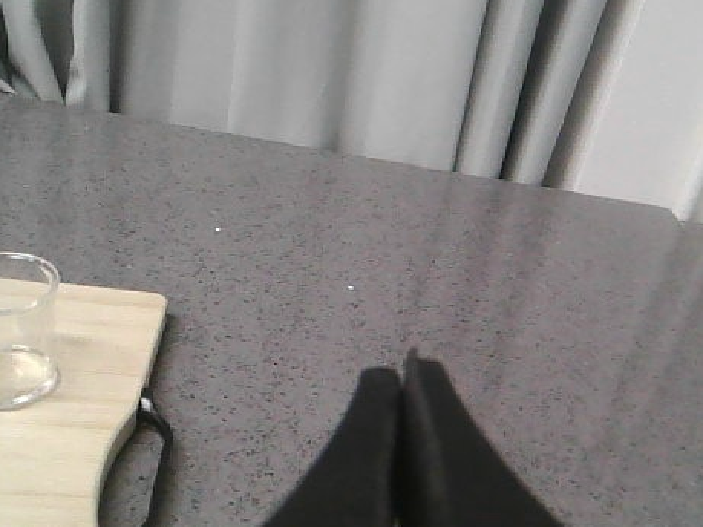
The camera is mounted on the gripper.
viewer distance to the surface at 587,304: 59 centimetres.
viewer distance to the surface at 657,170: 76 centimetres.
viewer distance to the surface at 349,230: 62 centimetres.
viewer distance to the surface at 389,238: 62 centimetres.
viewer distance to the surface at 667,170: 76 centimetres.
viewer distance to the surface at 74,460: 36 centimetres.
